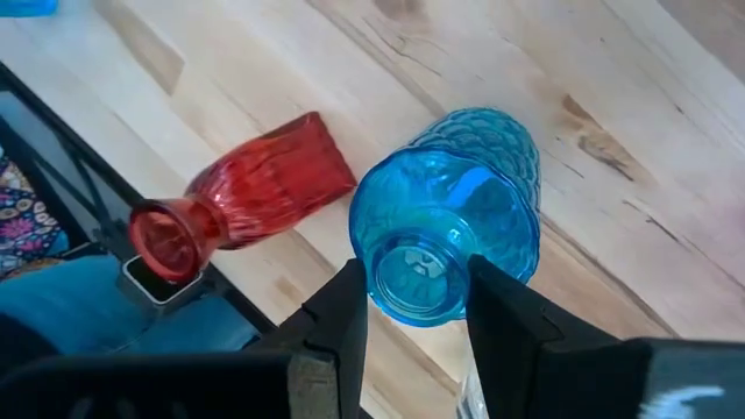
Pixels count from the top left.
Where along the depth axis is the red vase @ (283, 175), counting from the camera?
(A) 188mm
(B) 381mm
A
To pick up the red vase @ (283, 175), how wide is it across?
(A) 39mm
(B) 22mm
A
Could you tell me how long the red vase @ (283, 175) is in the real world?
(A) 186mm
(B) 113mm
B
